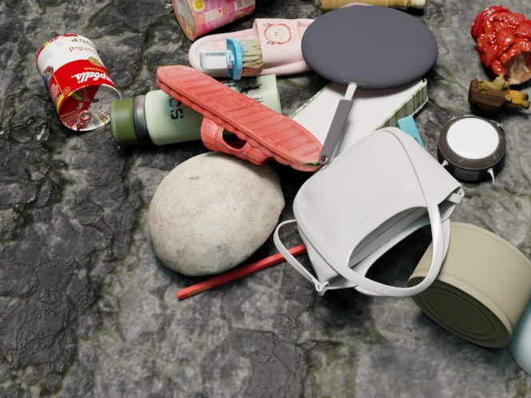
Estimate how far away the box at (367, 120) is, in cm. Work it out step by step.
Edges: (314, 135), (424, 79)
Real span across the view ≈ 17.2 cm
Span in pixels = √((424 − 314)² + (135 − 79)²) = 123 px
Focal length ≈ 730 px
Distance = focal length × real span / span in pixels = 730 × 17.2 / 123 = 102.1 cm
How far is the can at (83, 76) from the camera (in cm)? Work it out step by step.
Edges: (57, 35), (99, 127)
Real span across the view ≈ 14.4 cm
Span in pixels = √((99 − 57)² + (127 − 35)²) = 101 px
Distance = focal length × real span / span in pixels = 730 × 14.4 / 101 = 104.1 cm
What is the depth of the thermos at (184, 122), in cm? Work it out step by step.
Edges: (110, 124), (280, 101)
Real span across the view ≈ 23.8 cm
Span in pixels = √((280 − 110)² + (124 − 101)²) = 172 px
Distance = focal length × real span / span in pixels = 730 × 23.8 / 172 = 101.0 cm
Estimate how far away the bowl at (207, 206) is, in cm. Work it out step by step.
Edges: (149, 207), (284, 207)
Real span across the view ≈ 16.6 cm
Span in pixels = 284 − 149 = 135 px
Distance = focal length × real span / span in pixels = 730 × 16.6 / 135 = 89.8 cm
